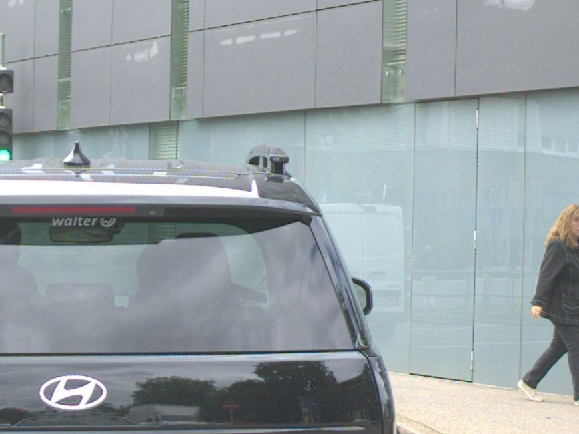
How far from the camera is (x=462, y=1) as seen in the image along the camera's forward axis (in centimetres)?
2249

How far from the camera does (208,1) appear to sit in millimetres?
28200

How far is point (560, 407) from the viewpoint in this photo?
1891cm

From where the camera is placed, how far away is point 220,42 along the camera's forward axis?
27742mm

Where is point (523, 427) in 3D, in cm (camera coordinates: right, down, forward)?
(164, 147, 1602)

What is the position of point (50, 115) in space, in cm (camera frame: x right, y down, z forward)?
(-345, -146, 3300)

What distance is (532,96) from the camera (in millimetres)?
21474

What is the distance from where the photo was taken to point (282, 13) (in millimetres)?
26142

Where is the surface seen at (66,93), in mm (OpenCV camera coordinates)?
(-3195, -1758, 32697)

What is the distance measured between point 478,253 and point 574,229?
321 centimetres

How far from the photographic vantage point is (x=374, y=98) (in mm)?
24171

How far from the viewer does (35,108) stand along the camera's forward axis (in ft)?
110

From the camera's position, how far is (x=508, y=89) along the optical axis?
71.1 feet
